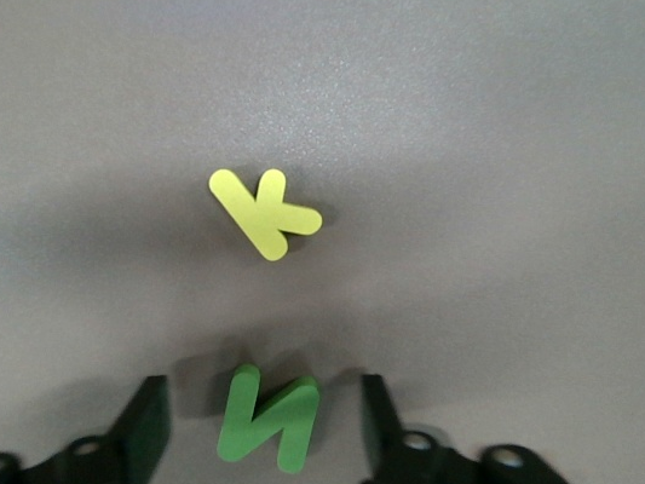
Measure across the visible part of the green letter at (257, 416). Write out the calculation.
Real size: about 2.9 cm
Opposite edges: (225, 409), (313, 429)
Size in pixels = sqrt((313 - 225)^2 + (429 - 409)^2) = 90 px
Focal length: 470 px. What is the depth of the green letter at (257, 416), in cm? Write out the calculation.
Depth = focal length * real size / size in pixels = 470 * 2.9 / 90 = 15.1 cm
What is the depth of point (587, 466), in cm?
16.6
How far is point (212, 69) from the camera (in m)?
0.147
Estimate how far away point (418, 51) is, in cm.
14.8
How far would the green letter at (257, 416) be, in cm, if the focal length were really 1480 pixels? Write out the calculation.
Depth = focal length * real size / size in pixels = 1480 * 2.9 / 90 = 47.7 cm
